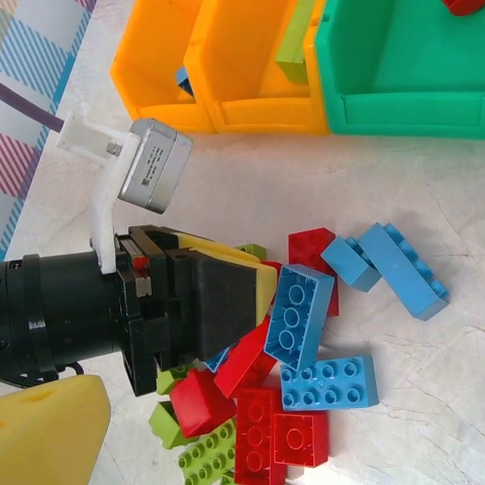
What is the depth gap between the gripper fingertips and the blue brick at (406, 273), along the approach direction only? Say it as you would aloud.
fourteen centimetres
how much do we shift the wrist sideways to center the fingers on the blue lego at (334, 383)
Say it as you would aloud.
two centimetres right
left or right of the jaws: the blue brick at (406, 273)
right
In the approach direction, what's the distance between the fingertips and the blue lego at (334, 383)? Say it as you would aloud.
thirteen centimetres
